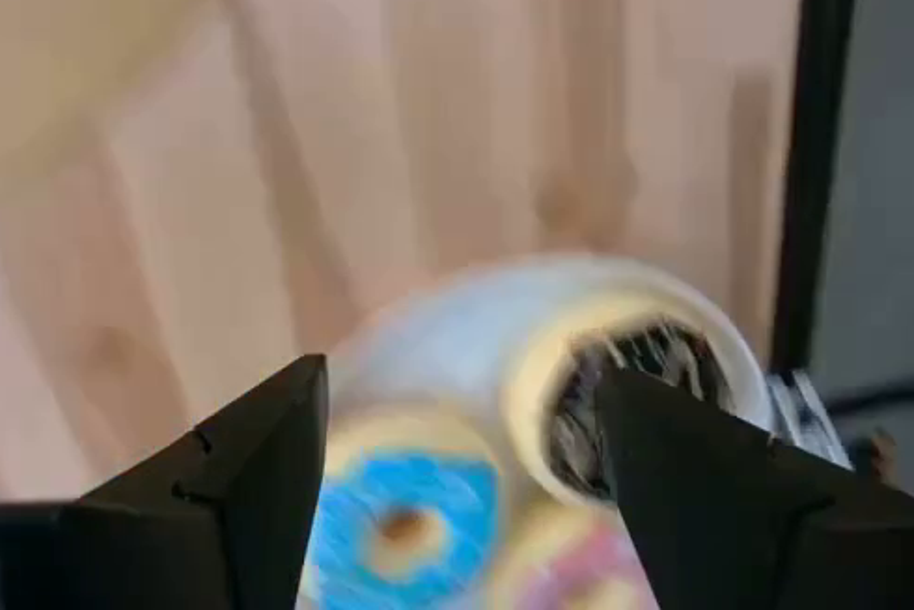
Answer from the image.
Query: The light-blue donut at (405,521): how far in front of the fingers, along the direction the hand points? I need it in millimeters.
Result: 69 mm
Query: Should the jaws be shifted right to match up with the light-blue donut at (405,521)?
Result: no
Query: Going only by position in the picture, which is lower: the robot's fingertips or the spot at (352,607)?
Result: the spot at (352,607)
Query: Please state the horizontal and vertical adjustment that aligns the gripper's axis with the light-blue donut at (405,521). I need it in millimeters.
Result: 13 mm to the left; 93 mm down
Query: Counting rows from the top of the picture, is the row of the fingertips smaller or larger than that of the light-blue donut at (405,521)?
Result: smaller
